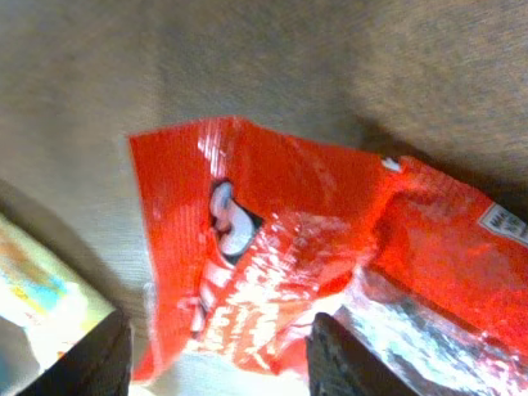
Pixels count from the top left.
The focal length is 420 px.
my fingertips and the red snack packet: how far apart?
A) 1.7 cm
B) 3.3 cm
C) 0.9 cm
D) 0.5 cm
B
